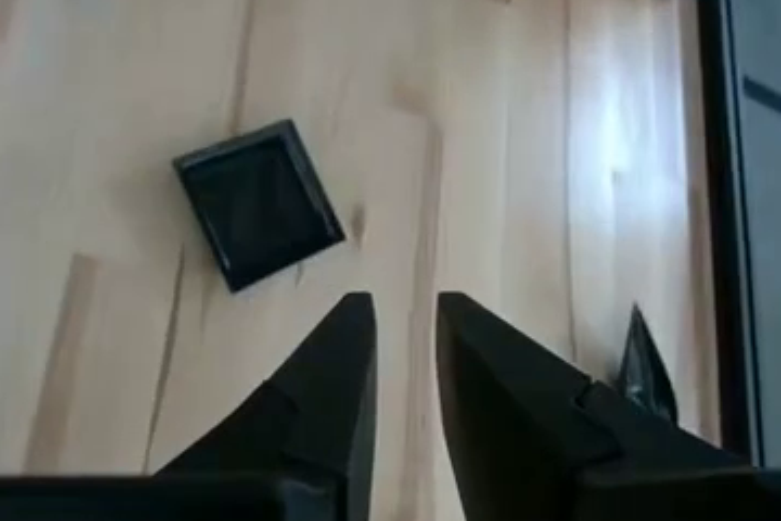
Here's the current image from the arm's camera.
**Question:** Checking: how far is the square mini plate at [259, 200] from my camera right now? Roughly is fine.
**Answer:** About 32 cm

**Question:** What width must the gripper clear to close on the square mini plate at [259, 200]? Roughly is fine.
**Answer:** About 6 cm

